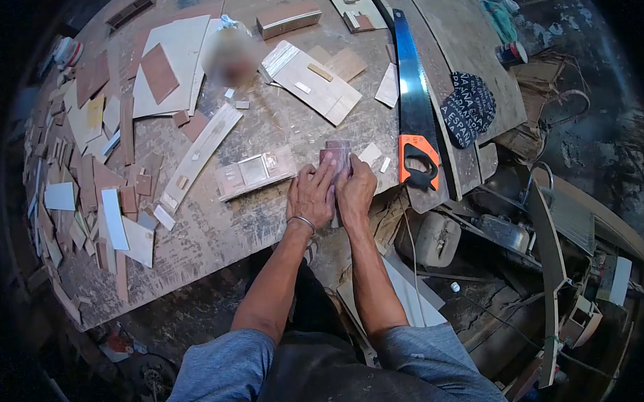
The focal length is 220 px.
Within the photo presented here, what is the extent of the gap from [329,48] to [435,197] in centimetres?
51.0

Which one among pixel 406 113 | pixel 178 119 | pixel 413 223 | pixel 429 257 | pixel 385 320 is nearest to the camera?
pixel 385 320

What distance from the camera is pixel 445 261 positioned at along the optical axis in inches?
41.83

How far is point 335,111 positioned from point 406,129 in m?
0.184

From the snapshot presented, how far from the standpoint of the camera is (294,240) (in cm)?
41.2

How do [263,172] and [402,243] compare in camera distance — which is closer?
[263,172]

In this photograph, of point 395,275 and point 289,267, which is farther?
point 395,275

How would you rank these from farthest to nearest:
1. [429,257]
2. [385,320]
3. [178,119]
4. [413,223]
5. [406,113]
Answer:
[413,223] → [429,257] → [406,113] → [178,119] → [385,320]

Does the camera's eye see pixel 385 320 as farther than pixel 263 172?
No

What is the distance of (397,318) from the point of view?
12.79 inches

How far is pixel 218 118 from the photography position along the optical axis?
1.340 ft

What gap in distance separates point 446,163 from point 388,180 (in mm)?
192

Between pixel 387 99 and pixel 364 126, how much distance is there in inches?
3.95

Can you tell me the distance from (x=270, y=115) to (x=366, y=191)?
26.6 cm

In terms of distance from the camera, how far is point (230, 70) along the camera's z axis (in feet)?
1.317

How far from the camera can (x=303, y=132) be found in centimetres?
46.8

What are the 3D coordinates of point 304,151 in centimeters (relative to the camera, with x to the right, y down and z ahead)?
(-3.9, -11.1, 47.4)

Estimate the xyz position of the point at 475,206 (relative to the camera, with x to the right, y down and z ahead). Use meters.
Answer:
(0.934, 0.027, 1.078)

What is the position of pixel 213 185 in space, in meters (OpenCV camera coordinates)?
(-0.240, -0.037, 0.439)

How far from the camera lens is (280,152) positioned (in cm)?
45.9

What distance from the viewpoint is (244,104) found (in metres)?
0.423

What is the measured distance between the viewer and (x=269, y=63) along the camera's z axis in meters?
0.407

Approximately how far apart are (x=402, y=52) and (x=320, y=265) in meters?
1.200
